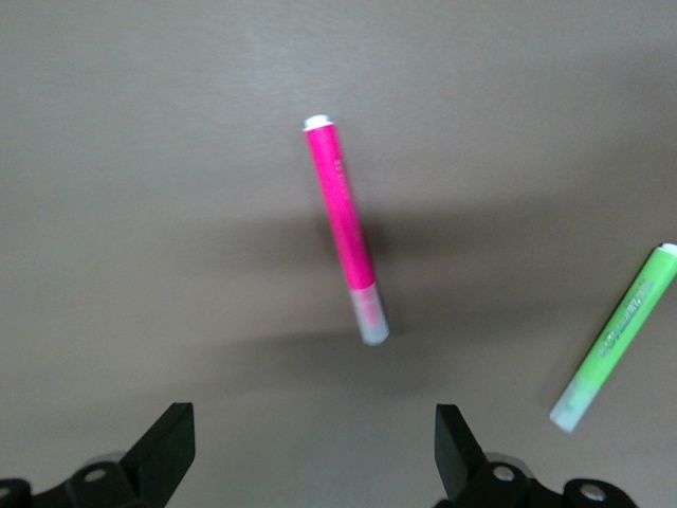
**Question:** Do you know how wide the pink marker is?
**Answer:** 1.5 centimeters.

**Question:** Measure longest side of the pink marker.
**Answer:** 13.8 centimeters.

**Question:** the depth at the pink marker?
**Answer:** 21.3 centimeters.

